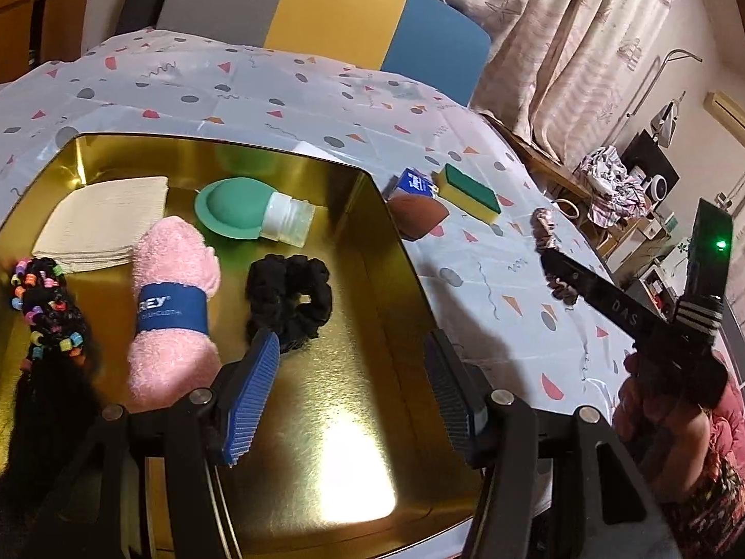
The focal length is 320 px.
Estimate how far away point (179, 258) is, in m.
0.156
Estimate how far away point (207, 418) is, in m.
0.069
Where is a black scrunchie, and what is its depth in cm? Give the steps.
Location: (276, 282)
Edges: (288, 257), (288, 350)
Span in the image = 350 - 257 = 93 px
Physical span: about 5.9 cm
Depth = focal length * physical span / span in the image = 320 * 5.9 / 93 = 20.3 cm
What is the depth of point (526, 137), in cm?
109.8
